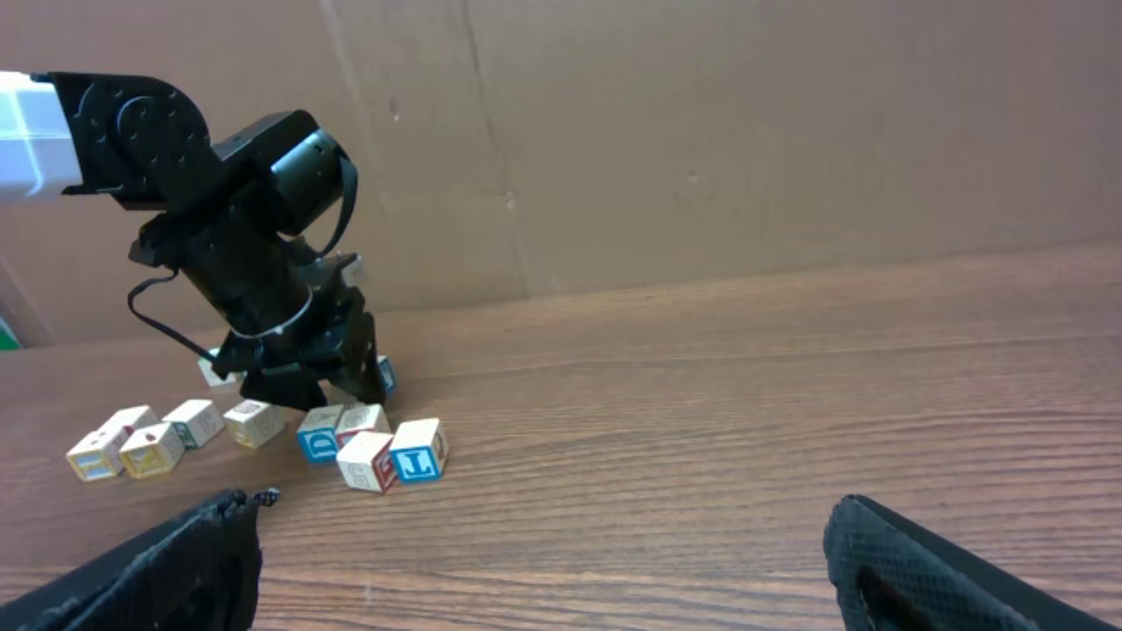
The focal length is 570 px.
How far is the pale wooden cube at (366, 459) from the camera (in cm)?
40.0
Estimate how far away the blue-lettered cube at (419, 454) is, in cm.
39.0
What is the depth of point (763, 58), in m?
0.51
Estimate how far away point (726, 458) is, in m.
0.36
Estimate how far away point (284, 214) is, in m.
0.37
